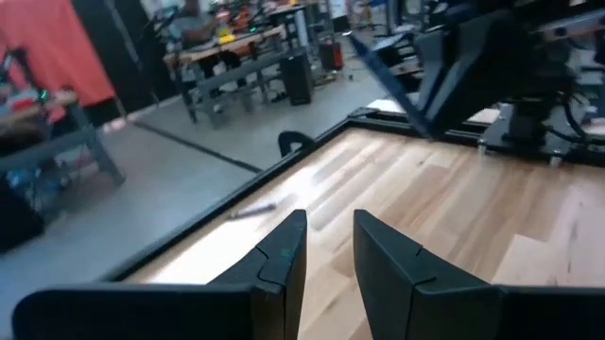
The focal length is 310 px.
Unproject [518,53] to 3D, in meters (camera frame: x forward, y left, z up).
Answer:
(0.186, -0.132, 0.073)

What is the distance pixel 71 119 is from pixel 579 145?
10.862 feet

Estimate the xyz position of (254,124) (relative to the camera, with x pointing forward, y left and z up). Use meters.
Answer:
(3.524, 0.571, 0.555)

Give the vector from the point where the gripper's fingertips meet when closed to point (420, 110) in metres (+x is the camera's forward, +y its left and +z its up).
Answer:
(0.080, -0.062, 0.057)

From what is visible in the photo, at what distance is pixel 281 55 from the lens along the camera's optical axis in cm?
380.7

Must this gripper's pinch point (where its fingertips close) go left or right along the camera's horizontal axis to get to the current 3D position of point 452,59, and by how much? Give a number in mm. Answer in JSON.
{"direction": "right", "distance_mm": 94}

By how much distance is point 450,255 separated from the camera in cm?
38.0

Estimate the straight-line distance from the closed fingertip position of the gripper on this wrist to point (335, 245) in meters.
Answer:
0.338

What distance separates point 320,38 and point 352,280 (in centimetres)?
525.5

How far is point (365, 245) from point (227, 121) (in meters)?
3.892

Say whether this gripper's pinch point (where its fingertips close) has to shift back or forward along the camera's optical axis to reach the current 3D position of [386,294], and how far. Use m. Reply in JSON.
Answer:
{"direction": "back", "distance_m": 0.034}

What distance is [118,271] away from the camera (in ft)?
1.487

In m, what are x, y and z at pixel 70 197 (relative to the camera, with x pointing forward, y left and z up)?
(2.751, 2.125, -0.231)

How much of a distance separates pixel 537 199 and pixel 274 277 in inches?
19.75

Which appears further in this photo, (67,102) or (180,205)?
(67,102)

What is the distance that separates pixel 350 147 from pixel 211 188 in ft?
6.422

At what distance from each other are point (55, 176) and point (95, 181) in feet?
1.108

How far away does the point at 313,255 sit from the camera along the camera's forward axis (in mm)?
426

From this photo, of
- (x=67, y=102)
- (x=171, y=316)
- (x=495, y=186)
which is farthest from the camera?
(x=67, y=102)

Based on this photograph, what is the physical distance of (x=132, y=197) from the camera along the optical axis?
254.1 centimetres

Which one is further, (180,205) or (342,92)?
(342,92)

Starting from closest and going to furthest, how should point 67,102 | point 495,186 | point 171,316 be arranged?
point 171,316 < point 495,186 < point 67,102

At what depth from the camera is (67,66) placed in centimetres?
344.1

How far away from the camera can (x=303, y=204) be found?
0.532 metres

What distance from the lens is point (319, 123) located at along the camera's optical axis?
10.436ft

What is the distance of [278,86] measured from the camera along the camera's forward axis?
14.866 feet

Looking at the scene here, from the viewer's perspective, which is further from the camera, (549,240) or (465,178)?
(465,178)
